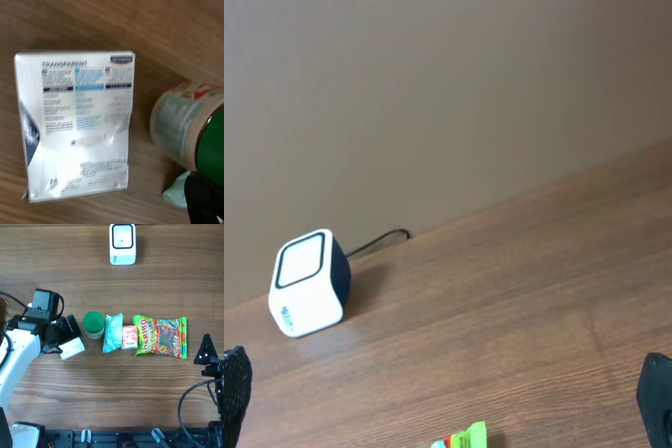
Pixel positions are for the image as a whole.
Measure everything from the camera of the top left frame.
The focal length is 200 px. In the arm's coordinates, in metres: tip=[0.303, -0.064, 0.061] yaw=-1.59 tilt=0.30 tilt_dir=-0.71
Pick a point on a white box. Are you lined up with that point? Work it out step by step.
White box: pixel (76, 127)
Where the gripper would land: (67, 143)
Offset right in the picture ≈ 0.007 m
Offset up in the picture ≈ 0.012 m
Picture right, in the arm's axes = (cos(yaw), sin(yaw)) = (cos(-1.59), sin(-1.59)) = (-0.019, -1.000)
Picture up, in the arm's axes = (-sin(yaw), cos(yaw)) = (1.000, -0.019)
Move = offset right × picture right + offset up × picture up = 0.007 × (-0.019, -1.000) + 0.012 × (1.000, -0.019) = (0.012, -0.007) m
Goal = tip + move = (0.303, -0.064) + (0.012, -0.007) = (0.315, -0.071) m
Distance to move = √(0.012² + (-0.007)²) = 0.014 m
Lined up (within 0.02 m)? 0.014 < 0.02, so yes
